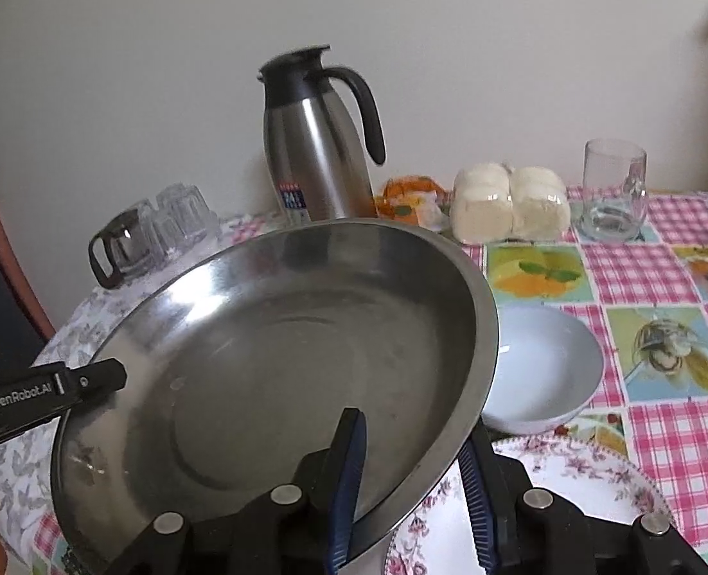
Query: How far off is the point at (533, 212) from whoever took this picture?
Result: roughly 17 in
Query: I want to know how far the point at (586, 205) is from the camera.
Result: roughly 17 in
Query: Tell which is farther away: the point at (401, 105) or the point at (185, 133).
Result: the point at (185, 133)
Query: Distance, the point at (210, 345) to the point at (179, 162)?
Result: roughly 25 in
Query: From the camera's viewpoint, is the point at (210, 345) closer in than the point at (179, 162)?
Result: yes
